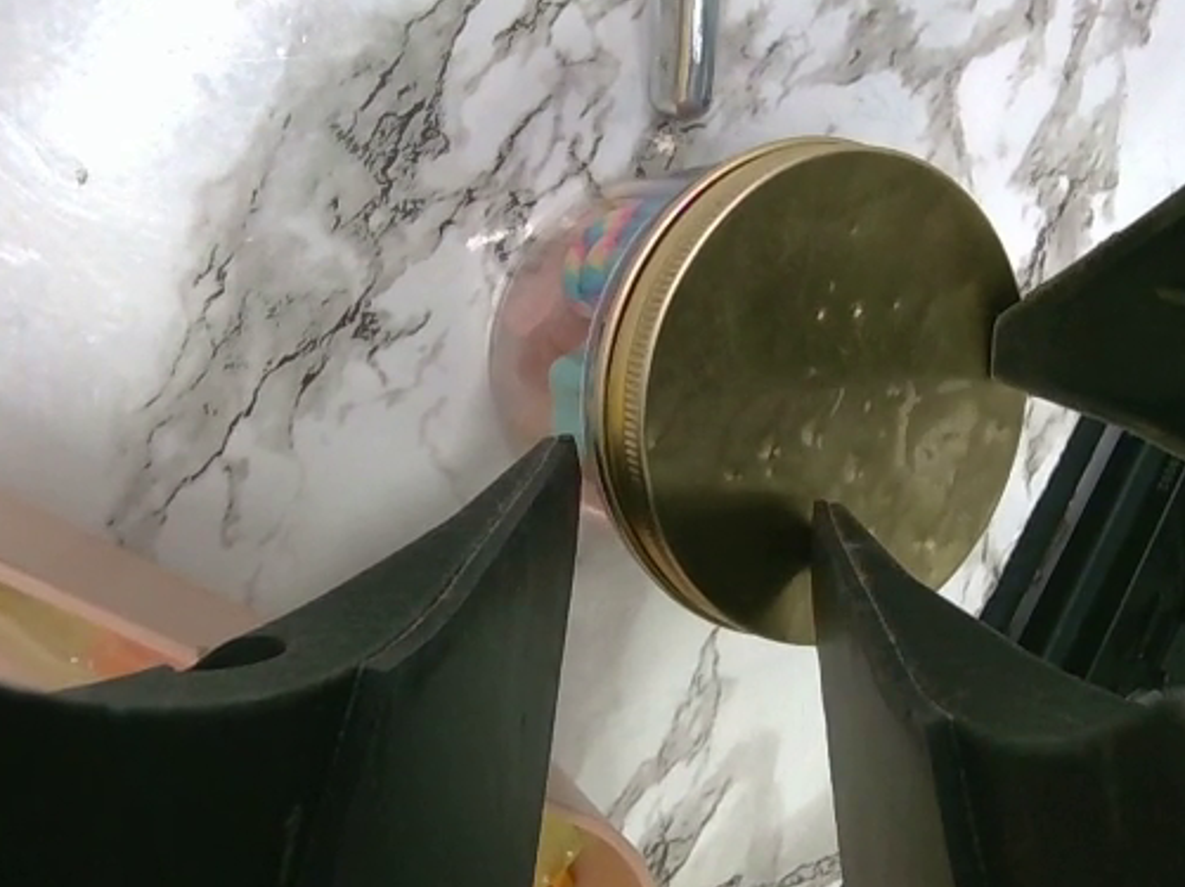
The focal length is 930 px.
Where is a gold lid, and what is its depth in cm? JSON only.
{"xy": [791, 351], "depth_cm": 14.5}
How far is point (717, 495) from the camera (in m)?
0.14
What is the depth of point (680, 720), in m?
0.22
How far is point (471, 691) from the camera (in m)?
0.09
